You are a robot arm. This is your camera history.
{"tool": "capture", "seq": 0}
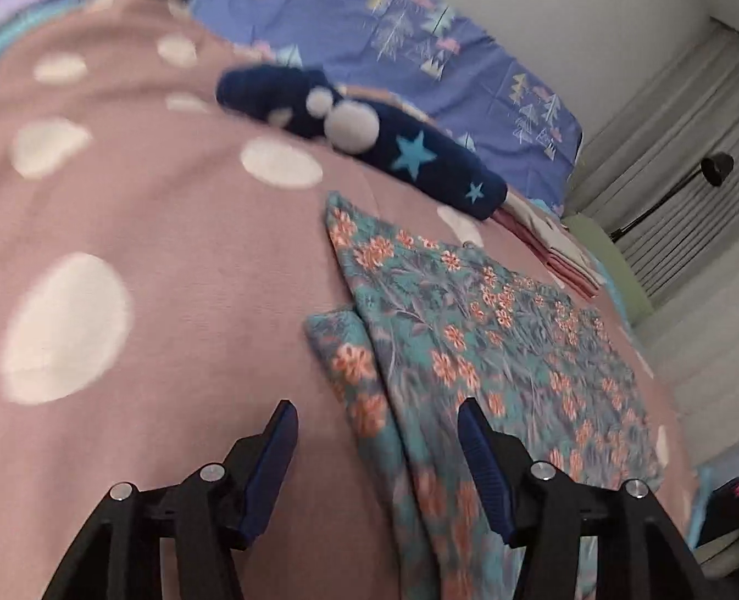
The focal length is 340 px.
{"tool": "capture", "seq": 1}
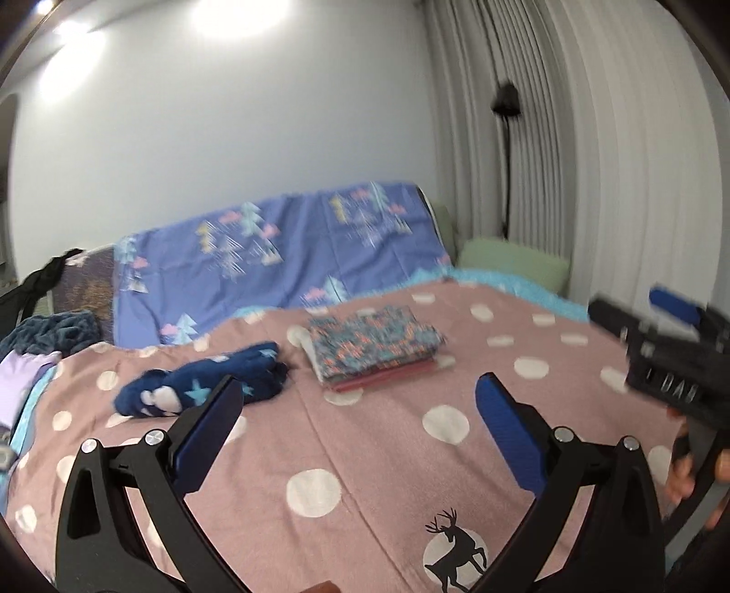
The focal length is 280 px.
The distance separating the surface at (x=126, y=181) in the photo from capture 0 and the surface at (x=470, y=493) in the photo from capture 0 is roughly 24.3 centimeters.
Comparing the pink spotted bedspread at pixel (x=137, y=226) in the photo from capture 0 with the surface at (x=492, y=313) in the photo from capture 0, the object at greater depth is the surface at (x=492, y=313) in the photo from capture 0.
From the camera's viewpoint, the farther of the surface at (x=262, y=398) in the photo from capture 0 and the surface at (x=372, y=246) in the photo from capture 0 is the surface at (x=372, y=246) in the photo from capture 0.
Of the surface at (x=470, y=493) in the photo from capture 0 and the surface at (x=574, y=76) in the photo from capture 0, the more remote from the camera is the surface at (x=574, y=76) in the photo from capture 0.
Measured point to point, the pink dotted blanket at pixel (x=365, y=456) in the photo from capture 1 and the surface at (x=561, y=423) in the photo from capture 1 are 28.5 centimeters apart.
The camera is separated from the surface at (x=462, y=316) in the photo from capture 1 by 78.9 centimeters.
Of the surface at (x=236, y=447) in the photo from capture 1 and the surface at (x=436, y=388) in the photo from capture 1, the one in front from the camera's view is the surface at (x=236, y=447) in the photo from capture 1.
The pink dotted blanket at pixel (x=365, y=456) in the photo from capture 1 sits 32.7 centimeters from the camera.
